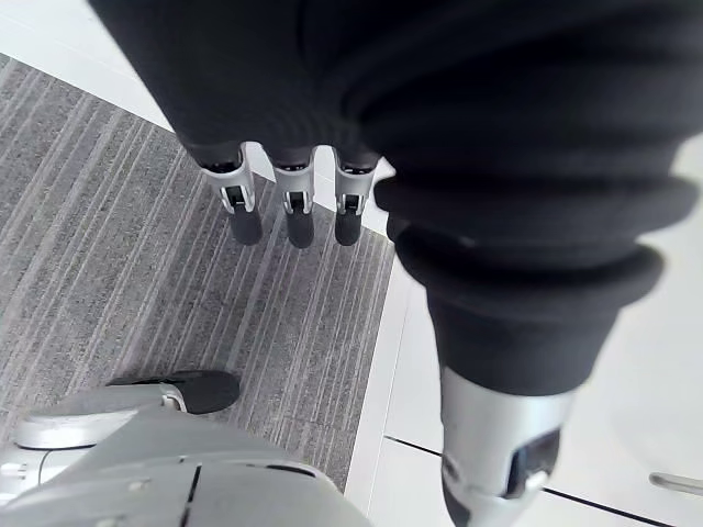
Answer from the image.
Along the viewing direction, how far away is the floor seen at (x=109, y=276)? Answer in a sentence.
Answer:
The floor seen at (x=109, y=276) appears at a camera distance of 54.0 centimetres.
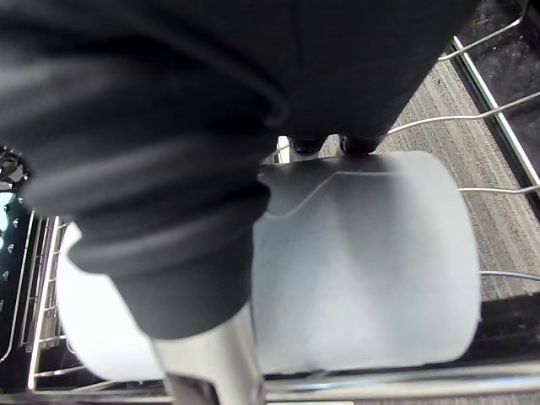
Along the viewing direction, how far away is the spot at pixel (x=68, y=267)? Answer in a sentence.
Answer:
The spot at pixel (x=68, y=267) appears at a camera distance of 9.5 centimetres.
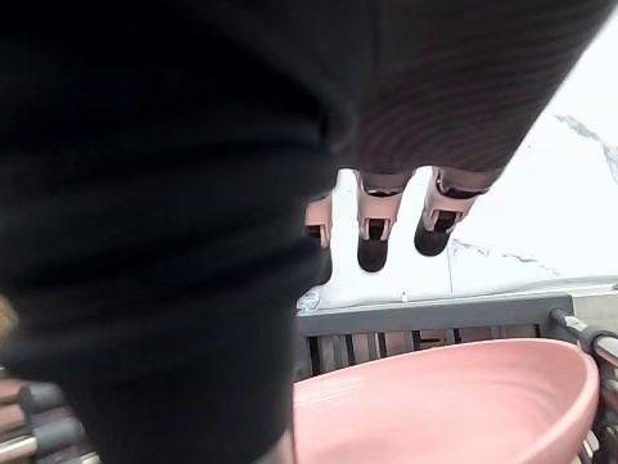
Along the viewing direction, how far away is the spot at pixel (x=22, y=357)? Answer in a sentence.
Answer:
The spot at pixel (x=22, y=357) appears at a camera distance of 5.2 centimetres.
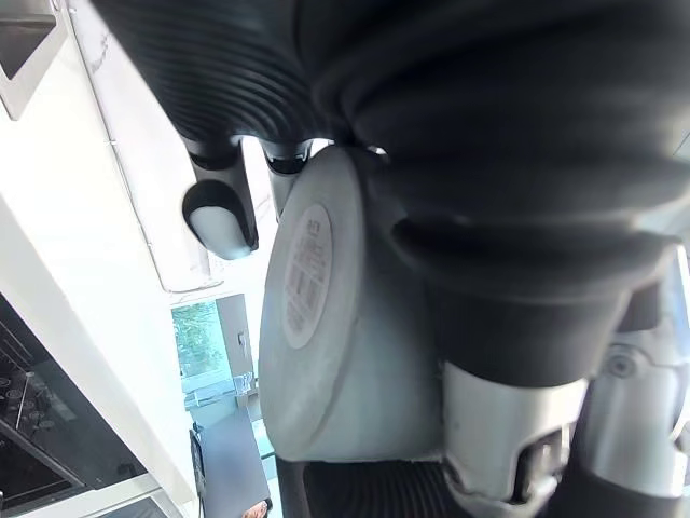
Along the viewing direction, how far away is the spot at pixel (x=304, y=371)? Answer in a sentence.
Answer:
The spot at pixel (x=304, y=371) appears at a camera distance of 8.1 centimetres.
